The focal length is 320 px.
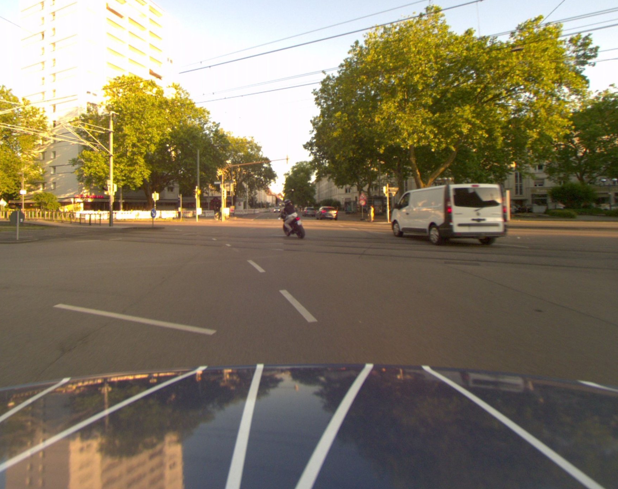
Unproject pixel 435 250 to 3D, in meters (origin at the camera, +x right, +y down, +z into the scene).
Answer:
(3.88, 0.12, 11.11)

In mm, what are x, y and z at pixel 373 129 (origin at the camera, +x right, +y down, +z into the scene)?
(5011, -9306, 26168)

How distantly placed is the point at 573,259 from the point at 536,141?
2425cm

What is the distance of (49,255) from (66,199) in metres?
48.8

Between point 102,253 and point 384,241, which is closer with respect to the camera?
point 102,253

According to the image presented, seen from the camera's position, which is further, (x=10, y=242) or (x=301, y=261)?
(x=10, y=242)

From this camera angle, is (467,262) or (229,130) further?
(229,130)

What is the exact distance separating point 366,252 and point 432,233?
2470mm

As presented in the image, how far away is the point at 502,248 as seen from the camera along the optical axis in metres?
10.8

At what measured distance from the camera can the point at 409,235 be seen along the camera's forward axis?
44.0 ft

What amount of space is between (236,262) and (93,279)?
3.48m

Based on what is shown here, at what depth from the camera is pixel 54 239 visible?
13.8 meters

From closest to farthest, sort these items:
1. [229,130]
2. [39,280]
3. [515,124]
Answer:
[39,280], [515,124], [229,130]

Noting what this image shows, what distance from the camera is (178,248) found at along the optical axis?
11.2 m

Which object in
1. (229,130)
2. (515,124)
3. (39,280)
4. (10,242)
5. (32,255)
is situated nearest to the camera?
(39,280)

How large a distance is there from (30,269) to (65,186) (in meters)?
56.2

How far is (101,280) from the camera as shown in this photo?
22.2ft

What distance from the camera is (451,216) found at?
406 inches

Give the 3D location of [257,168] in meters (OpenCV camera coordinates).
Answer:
(-11.66, -16.42, 67.98)

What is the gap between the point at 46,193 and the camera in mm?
42600

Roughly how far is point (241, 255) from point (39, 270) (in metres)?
5.44

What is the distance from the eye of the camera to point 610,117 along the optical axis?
4555 cm

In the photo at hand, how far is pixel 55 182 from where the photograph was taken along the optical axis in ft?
165
